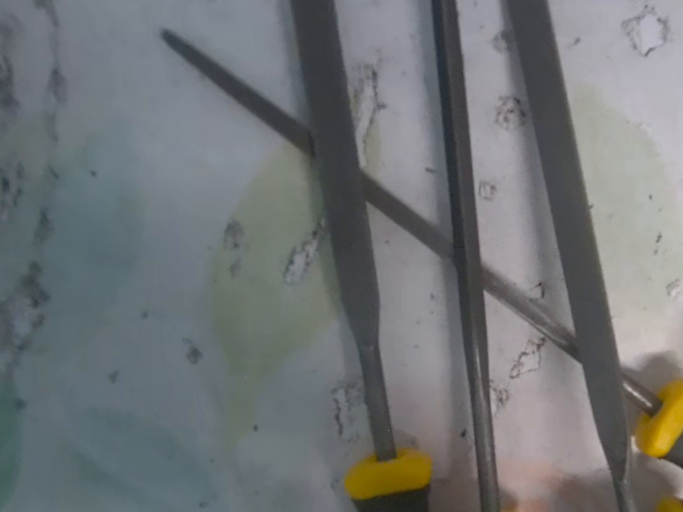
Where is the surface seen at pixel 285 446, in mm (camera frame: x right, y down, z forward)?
(-10, 35, 122)

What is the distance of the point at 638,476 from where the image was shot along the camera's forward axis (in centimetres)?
11.1

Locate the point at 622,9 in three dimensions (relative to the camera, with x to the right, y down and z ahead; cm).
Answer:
(5.3, -4.4, 10.9)

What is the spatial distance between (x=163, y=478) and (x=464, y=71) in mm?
93

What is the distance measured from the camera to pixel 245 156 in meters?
0.120

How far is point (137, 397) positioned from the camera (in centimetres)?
12.6

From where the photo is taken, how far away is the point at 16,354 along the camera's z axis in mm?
128

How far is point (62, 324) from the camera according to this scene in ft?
0.415

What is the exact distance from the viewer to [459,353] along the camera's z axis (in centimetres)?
11.6

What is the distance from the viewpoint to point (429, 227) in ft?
0.378

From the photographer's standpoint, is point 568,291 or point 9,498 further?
point 9,498

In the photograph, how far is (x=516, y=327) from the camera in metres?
0.114

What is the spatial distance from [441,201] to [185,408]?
2.40 inches

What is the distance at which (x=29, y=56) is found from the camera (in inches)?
4.90

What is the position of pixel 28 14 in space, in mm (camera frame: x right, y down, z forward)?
(-48, -36, 124)

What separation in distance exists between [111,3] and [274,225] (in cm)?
4.2

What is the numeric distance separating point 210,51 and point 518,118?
0.055 m

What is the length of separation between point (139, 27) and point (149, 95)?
10 millimetres

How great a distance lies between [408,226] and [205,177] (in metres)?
0.037
